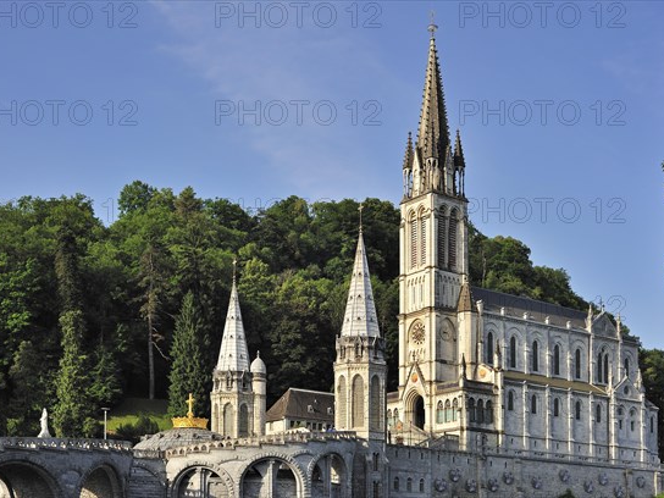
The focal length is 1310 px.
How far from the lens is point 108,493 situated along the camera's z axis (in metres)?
76.1

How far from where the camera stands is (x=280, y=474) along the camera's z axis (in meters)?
79.2

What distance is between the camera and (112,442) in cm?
7646

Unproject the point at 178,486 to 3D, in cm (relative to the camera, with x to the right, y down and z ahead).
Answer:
(-930, 1441, 7945)

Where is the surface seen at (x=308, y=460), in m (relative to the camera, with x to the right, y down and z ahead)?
(-1.43, 12.68, 78.38)

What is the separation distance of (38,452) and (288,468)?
16.1 meters

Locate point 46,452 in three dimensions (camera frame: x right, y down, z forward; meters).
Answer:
(-15.30, 10.91, 70.28)

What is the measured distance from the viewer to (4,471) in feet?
234

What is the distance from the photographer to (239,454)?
78323 millimetres

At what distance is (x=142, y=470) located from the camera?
79.0 meters

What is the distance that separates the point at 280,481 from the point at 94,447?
38.5ft

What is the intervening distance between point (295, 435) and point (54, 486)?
15.5 m

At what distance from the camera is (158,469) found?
79.5m

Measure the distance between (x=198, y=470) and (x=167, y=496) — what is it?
2424 mm

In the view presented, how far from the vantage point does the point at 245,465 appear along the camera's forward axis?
7795 cm

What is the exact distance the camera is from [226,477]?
7820cm

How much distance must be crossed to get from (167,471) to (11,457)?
532 inches

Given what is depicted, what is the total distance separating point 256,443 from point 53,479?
13.3 metres
